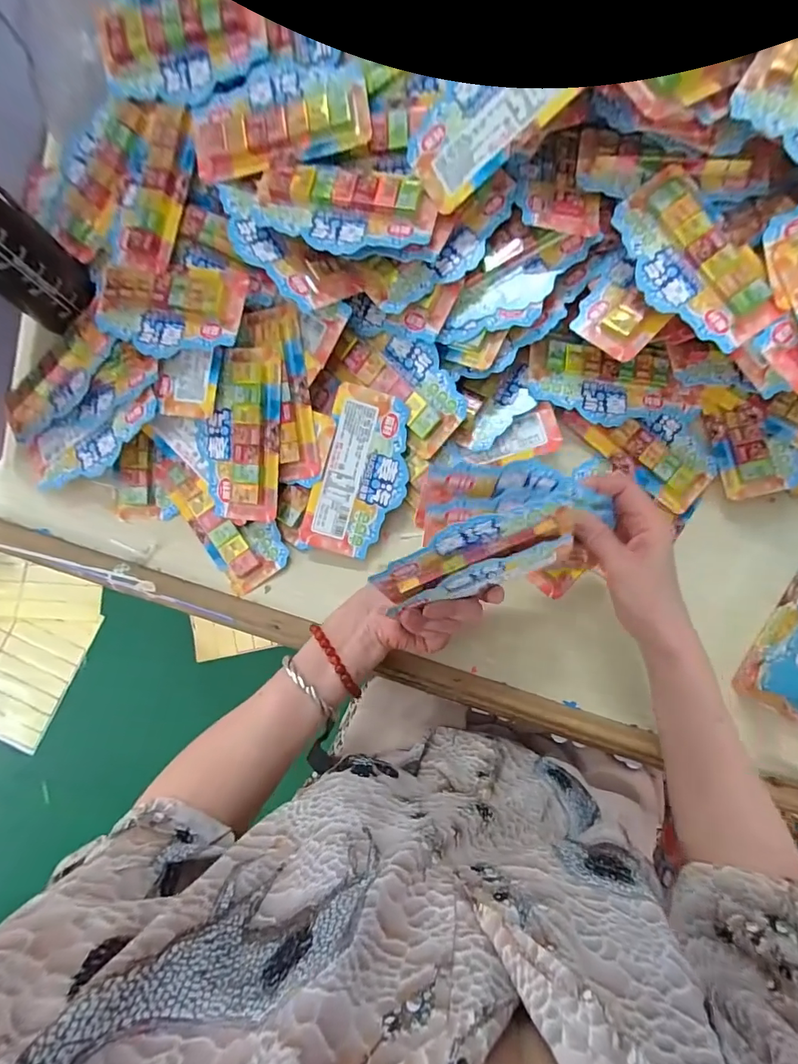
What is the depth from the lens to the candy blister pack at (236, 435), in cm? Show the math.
Edges: (243, 347), (238, 523)
Actual size across the view ≈ 15.6 cm
Size in the image = √((243 − 238)² + (523 − 347)²) = 176 px
Focal length ≈ 470 px
Depth = focal length × actual size / size in the image = 470 × 15.6 / 176 = 41.7 cm
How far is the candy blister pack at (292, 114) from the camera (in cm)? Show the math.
Edges: (192, 137), (368, 94)
Actual size across the view ≈ 14.6 cm
Size in the image = √((368 − 192)² + (137 − 94)²) = 181 px
Depth = focal length × actual size / size in the image = 470 × 14.6 / 181 = 37.9 cm
